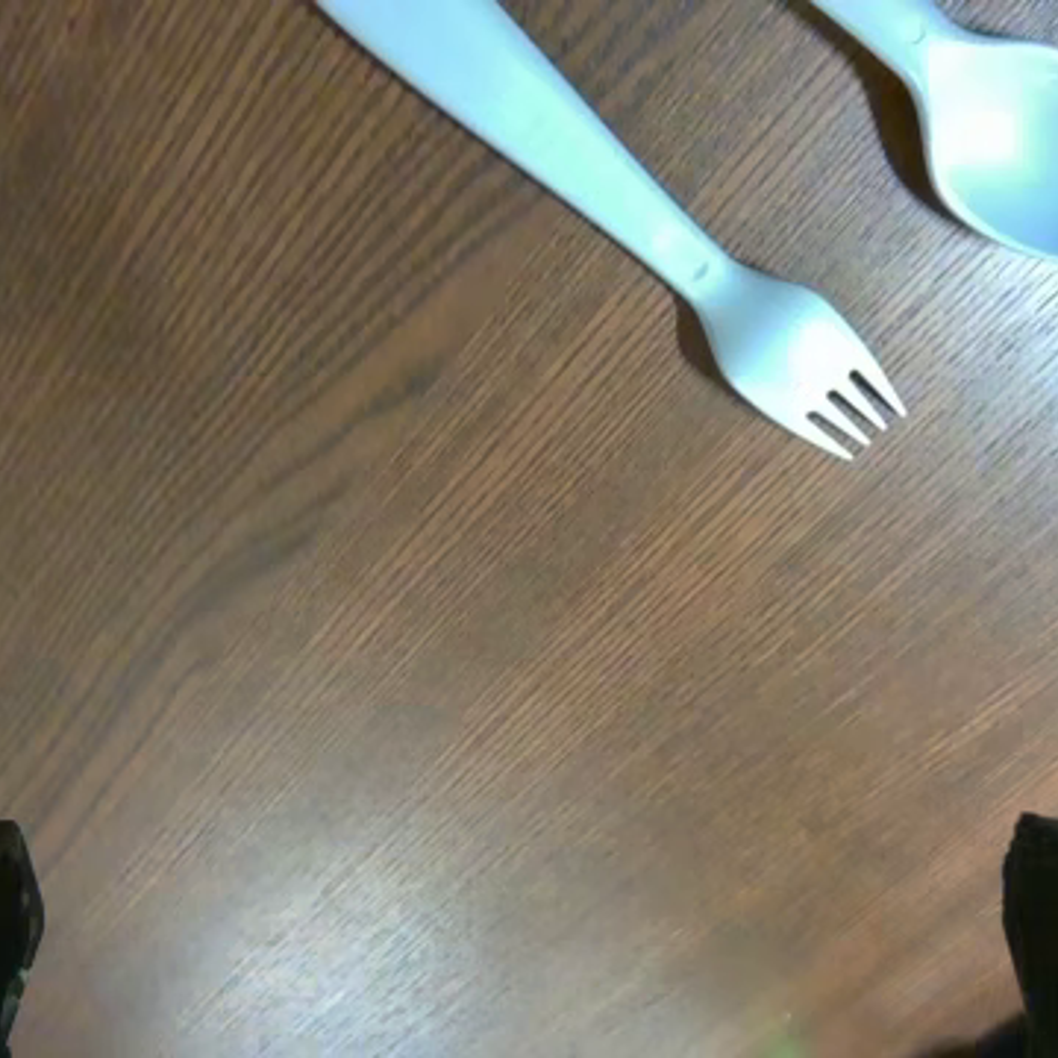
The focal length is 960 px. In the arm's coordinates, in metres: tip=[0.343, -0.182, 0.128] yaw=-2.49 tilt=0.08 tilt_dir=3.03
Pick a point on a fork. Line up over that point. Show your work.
Fork: at (456, 48)
Spot straight below the gripper: (466, 400)
Error right in the image ≈ -0.001 m
Error up in the image ≈ 0.071 m
Image right, in the arm's axes = (cos(yaw), sin(yaw)) = (cos(-2.49), sin(-2.49)) = (-0.795, -0.606)
Image up, in the arm's axes = (-sin(yaw), cos(yaw)) = (0.606, -0.795)
Move = error right × image right + error up × image up = -0.001 × (-0.795, -0.606) + 0.071 × (0.606, -0.795) = (0.044, -0.056) m
Target = tip + move = (0.343, -0.182) + (0.044, -0.056) = (0.387, -0.238) m
Length of the move = √(0.044² + (-0.056)²) = 0.071 m
Lined up before moving (within 0.02 m)? 0.071 ≥ 0.02, so no
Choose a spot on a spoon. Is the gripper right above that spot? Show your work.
Spoon: at (1030, 145)
Spot straight below the gripper: (466, 400)
Error right in the image ≈ 0.111 m
Error up in the image ≈ 0.055 m
Image right, in the arm's axes = (cos(yaw), sin(yaw)) = (cos(-2.49), sin(-2.49)) = (-0.795, -0.606)
Image up, in the arm's axes = (-sin(yaw), cos(yaw)) = (0.606, -0.795)
Move = error right × image right + error up × image up = 0.111 × (-0.795, -0.606) + 0.055 × (0.606, -0.795) = (-0.055, -0.111) m
Target = tip + move = (0.343, -0.182) + (-0.055, -0.111) = (0.288, -0.293) m
Length of the move = √((-0.055)² + (-0.111)²) = 0.124 m
Lined up (within 0.02 m)? 0.124 ≥ 0.02, so no
